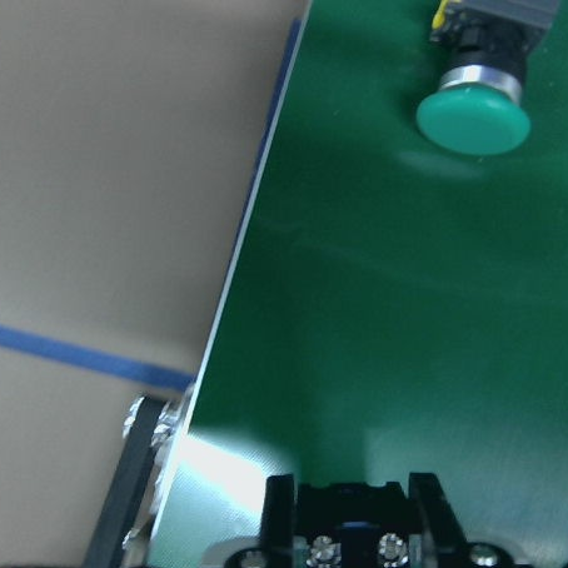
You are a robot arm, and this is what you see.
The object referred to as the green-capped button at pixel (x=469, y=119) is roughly 3.8 centimetres long.
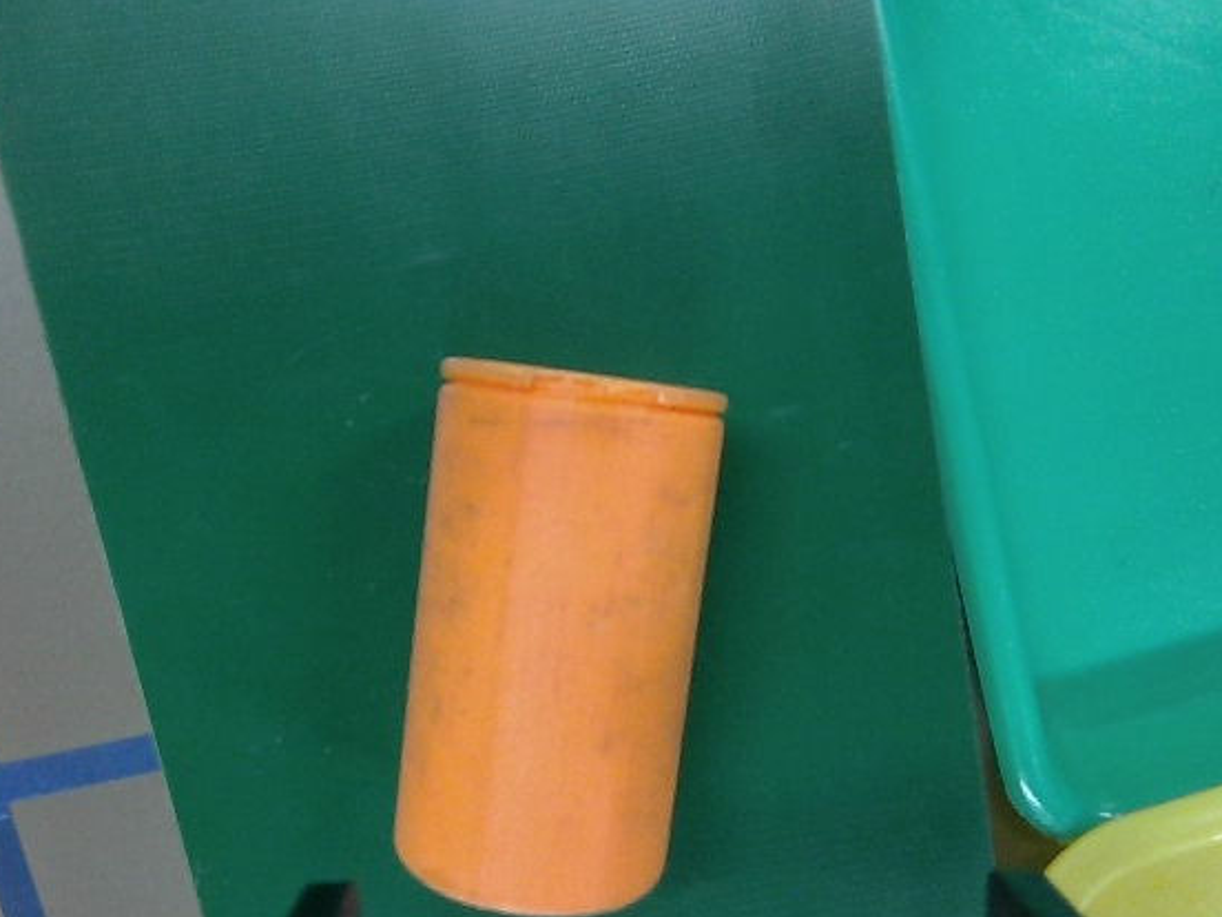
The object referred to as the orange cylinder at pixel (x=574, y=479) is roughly 8.1 centimetres long.
